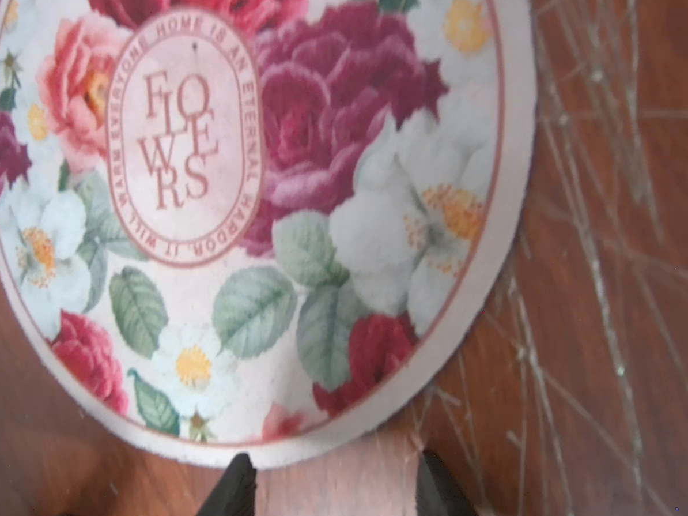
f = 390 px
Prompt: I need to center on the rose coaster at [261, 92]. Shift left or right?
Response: left

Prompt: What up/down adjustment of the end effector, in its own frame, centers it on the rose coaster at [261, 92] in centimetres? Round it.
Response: up 8

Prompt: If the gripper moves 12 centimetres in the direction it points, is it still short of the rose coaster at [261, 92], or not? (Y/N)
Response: N

